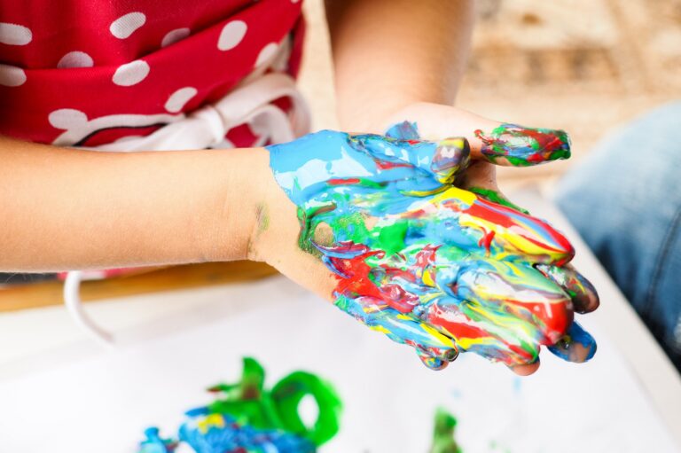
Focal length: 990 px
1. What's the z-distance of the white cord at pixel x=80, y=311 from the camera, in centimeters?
42.5 cm
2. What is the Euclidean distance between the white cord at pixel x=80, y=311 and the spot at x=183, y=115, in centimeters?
9.5 cm
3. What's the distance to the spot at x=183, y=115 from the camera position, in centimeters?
41.7 cm
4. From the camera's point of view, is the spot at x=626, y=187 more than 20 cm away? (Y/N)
Y
